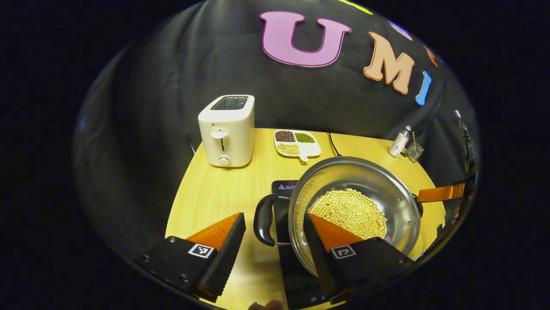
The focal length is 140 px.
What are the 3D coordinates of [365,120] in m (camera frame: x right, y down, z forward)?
(0.426, -0.200, 0.525)

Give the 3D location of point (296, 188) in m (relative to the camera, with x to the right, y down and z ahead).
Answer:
(0.027, 0.043, 0.169)

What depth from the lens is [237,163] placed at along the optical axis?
0.346m

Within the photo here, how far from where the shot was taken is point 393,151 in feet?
1.575

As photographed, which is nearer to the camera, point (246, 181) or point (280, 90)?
point (246, 181)

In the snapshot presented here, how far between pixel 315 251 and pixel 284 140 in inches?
16.01

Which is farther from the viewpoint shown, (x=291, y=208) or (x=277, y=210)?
(x=277, y=210)

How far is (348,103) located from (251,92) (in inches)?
15.14

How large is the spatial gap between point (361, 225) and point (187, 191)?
14.77 inches

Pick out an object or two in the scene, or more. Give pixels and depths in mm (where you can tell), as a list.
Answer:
- black cooktop (296, 275)
- bench (215, 193): 282 mm
- pot (354, 211): 201 mm
- white toaster (226, 131): 276 mm

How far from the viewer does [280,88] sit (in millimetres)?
427

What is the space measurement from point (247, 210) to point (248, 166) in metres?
0.143

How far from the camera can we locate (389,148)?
1.679ft

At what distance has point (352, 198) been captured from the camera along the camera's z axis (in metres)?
0.223

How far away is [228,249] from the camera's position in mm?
78

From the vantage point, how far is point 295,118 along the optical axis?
522 mm

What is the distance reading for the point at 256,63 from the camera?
0.350m

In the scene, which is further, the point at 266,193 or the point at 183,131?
the point at 183,131
